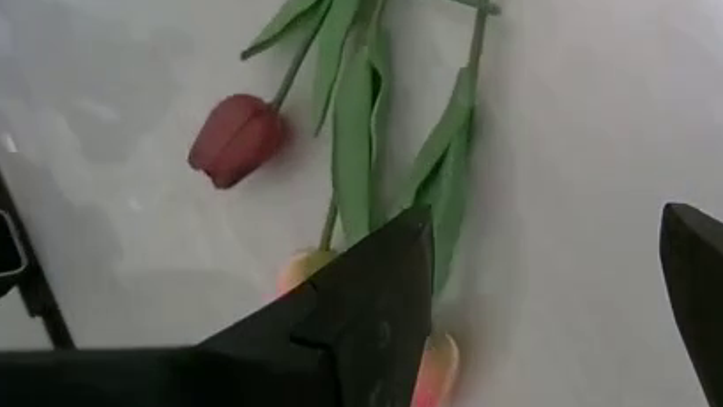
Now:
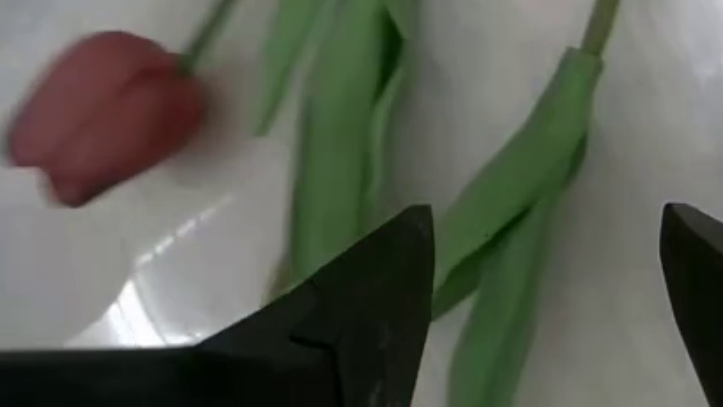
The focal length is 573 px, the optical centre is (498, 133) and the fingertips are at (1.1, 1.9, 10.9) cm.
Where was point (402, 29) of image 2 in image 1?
[380, 71]
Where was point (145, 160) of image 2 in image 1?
[259, 160]
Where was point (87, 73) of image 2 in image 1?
[227, 117]
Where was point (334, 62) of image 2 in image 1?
[349, 93]
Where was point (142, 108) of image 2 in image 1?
[254, 133]
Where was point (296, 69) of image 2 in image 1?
[331, 102]
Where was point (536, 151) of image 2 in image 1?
[451, 123]
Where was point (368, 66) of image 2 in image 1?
[365, 93]
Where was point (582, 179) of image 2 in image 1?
[483, 138]
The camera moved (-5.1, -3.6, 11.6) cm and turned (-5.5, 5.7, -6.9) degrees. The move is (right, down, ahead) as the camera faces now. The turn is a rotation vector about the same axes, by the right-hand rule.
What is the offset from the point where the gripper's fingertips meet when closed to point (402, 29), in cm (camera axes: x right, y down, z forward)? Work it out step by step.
Match in image 1: (380, 71)
Lens distortion: small
Corrected for the turn = (380, 71) rotated by (5.5, -5.7, 6.9) degrees = (329, -6)
Disparity in x = 329 - 402 = -73 px
Pixels from centre = 329 - 498 = -169 px
Depth = (focal length × move right - pixels from centre × move ahead) / disparity = (573 × (-5.1) - (-169) × 11.6) / (-73) = (-2922.3 - (-1960.4)) / (-73) = -961.9 / (-73) = 13.2 cm
Right of the camera = (x - centre x) × depth / focal length = (402 - 498) × 13.2 / 573 = -2.2 cm
Down from the camera = (y - centre y) × depth / focal length = (29 - 133) × 13.2 / 573 = -2.4 cm
From the fingertips = (right, down, depth) - fingertips = (-2.2, -2.4, 13.2) - (1.1, 1.9, 10.9) = (-3.3, -4.3, 2.3) cm
Between the fingers? no
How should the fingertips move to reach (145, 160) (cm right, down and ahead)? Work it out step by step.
Match in image 1: (259, 160)
Lens distortion: small
Corrected for the turn = (259, 160) rotated by (5.5, -5.7, 6.9) degrees = (190, 71)
Disparity in y = 71 - 160 = -89 px
Pixels from centre = 71 - 133 = -62 px
Depth = (focal length × move down - pixels from centre × move ahead) / disparity = (573 × (-3.6) - (-62) × 11.6) / (-89) = (-2062.8 - (-719.2)) / (-89) = -1343.6 / (-89) = 15.1 cm
Right of the camera = (x - centre x) × depth / focal length = (145 - 498) × 15.1 / 573 = -9.3 cm
Down from the camera = (y - centre y) × depth / focal length = (160 - 133) × 15.1 / 573 = 0.7 cm
From the fingertips = (right, down, depth) - fingertips = (-9.3, 0.7, 15.1) - (1.1, 1.9, 10.9) = (-10.4, -1.2, 4.2) cm
Between the fingers? no
